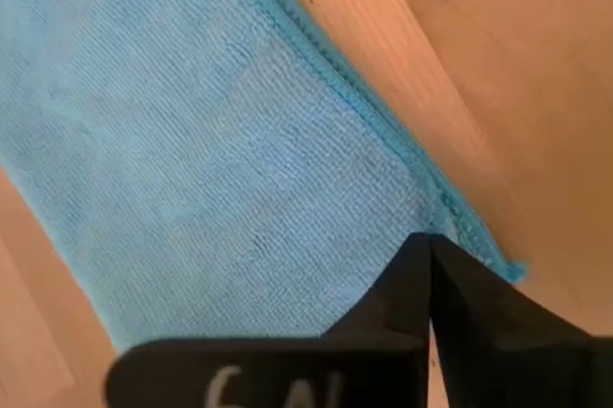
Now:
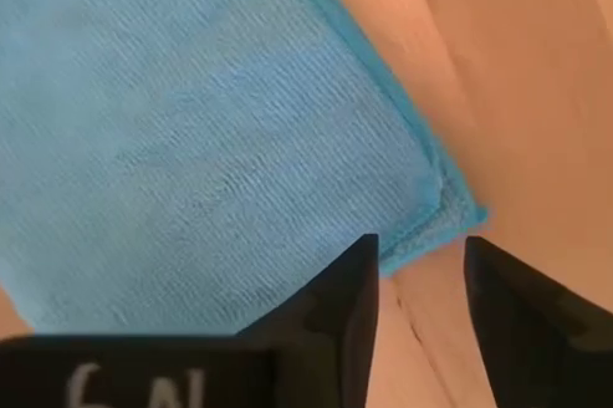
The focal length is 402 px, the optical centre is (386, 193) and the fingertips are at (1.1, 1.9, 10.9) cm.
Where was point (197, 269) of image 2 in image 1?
[241, 324]
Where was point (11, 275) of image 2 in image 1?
[111, 323]
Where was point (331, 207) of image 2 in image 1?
[348, 266]
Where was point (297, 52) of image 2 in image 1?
[299, 114]
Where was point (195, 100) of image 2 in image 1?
[223, 168]
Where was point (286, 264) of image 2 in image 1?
[313, 320]
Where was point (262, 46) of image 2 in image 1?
[268, 112]
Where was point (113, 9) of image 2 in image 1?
[157, 93]
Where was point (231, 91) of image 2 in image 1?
[250, 157]
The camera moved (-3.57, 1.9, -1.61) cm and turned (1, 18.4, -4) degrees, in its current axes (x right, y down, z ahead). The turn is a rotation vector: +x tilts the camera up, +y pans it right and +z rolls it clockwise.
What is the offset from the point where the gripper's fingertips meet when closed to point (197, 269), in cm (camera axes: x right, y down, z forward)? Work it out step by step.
In image 1: (241, 324)
Lens distortion: small
With the camera's turn undone = (241, 324) rotated by (-1, -18.4, 4) degrees = (56, 342)
Shift in x = 56 − 197 = -141 px
Pixels from centre = 56 − 386 = -330 px
Depth = (focal length × move right − pixels from centre × move ahead) ÷ shift = (402 × (-3.57) − (-330) × (-1.61)) ÷ (-141) = (-1435.14 − 531.3) ÷ (-141) = -1966.44 ÷ (-141) = 13.9 cm
Right of the camera = (x − centre x) × depth ÷ focal length = (197 − 386) × 13.9 ÷ 402 = -6.5 cm
Down from the camera = (y − centre y) × depth ÷ focal length = (269 − 193) × 13.9 ÷ 402 = 2.6 cm
Offset = (right, down, depth) − fingertips = (-6.5, 2.6, 13.9) − (1.1, 1.9, 10.9) = (-7.6, 0.7, 3.0) cm
Between the fingers? no
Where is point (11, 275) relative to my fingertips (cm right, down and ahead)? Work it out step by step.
In image 1: (111, 323)
Lens distortion: small
With the camera's turn undone = (111, 323) rotated by (-1, -18.4, 4) degrees = (-161, 348)
Shift in x = -161 − 11 = -172 px
Pixels from centre = -161 − 386 = -547 px
Depth = (focal length × move right − pixels from centre × move ahead) ÷ shift = (402 × (-3.57) − (-547) × (-1.61)) ÷ (-172) = (-1435.14 − 880.67) ÷ (-172) = -2315.81 ÷ (-172) = 13.5 cm
Right of the camera ≈ -12.8 cm
Down from the camera ≈ 2.8 cm
Offset = (right, down, depth) − fingertips = (-12.8, 2.8, 13.5) − (1.1, 1.9, 10.9) = (-13.9, 0.9, 2.6) cm
Between the fingers? no
